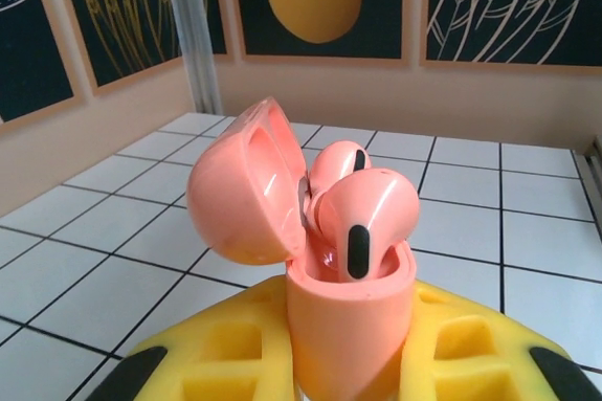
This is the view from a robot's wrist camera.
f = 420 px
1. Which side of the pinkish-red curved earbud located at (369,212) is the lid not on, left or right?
Right.
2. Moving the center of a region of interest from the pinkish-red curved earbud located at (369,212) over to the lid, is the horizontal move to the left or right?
Left.
